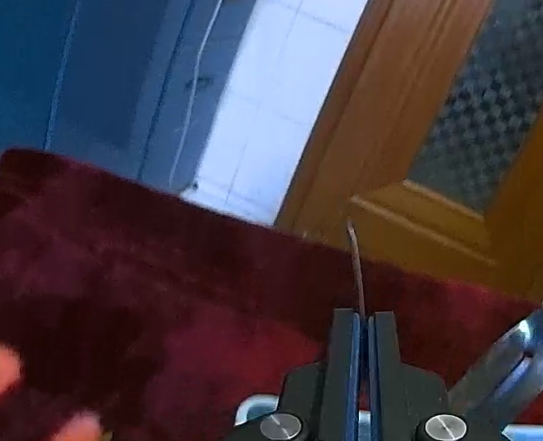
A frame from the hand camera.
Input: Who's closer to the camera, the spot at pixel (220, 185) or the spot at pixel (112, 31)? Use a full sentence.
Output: Between the spot at pixel (220, 185) and the spot at pixel (112, 31), the one that comes first in depth is the spot at pixel (112, 31).
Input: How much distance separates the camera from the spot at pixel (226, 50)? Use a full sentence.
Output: Seen from the camera, the spot at pixel (226, 50) lies at a depth of 1.34 meters.
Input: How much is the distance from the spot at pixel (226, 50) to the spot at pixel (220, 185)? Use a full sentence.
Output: The real-world distance between the spot at pixel (226, 50) and the spot at pixel (220, 185) is approximately 0.46 meters.
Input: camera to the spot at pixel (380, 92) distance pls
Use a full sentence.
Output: The spot at pixel (380, 92) is at a depth of 1.33 meters.
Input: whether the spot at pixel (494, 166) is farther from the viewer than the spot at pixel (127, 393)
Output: yep
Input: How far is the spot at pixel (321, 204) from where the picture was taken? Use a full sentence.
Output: The spot at pixel (321, 204) sits 1.52 meters from the camera.
